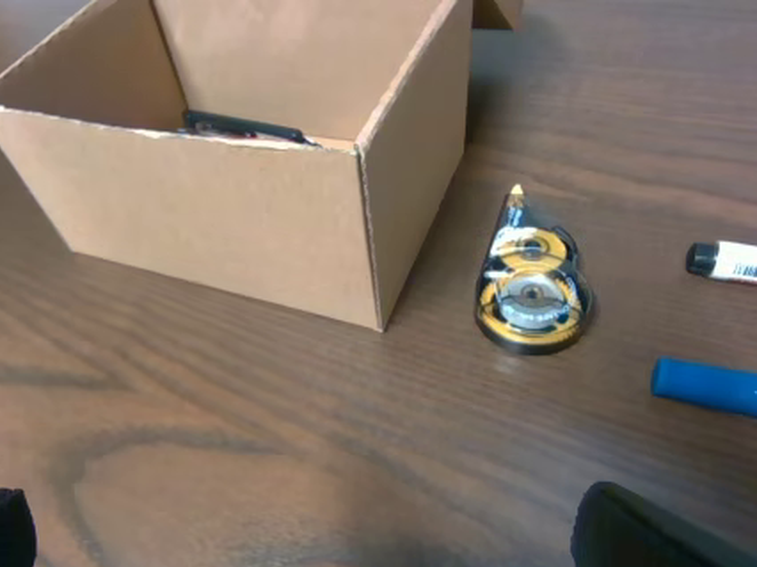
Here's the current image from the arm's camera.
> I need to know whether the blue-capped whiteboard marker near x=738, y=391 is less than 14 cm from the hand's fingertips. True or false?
False.
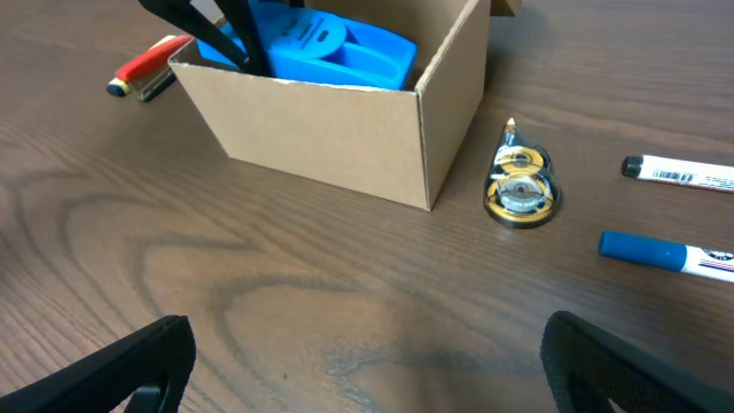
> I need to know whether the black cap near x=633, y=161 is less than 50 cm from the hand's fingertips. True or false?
True.
